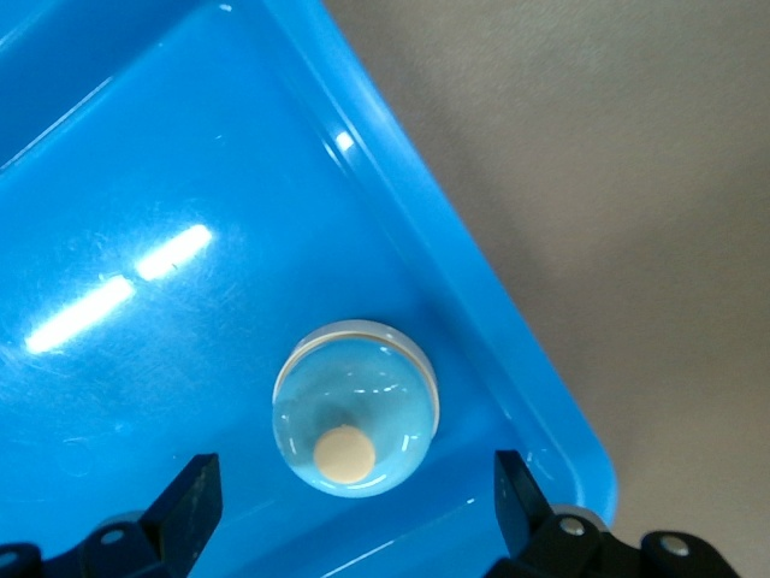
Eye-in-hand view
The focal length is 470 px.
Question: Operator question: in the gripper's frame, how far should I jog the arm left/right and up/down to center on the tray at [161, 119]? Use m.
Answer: It's 0.072 m to the left and 0.121 m up.

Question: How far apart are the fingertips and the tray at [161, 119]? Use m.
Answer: Close to 0.142 m.

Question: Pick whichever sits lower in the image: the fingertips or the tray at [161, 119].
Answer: In the image, the fingertips appear lower than the tray at [161, 119].

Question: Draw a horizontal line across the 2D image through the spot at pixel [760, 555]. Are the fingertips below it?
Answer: No.

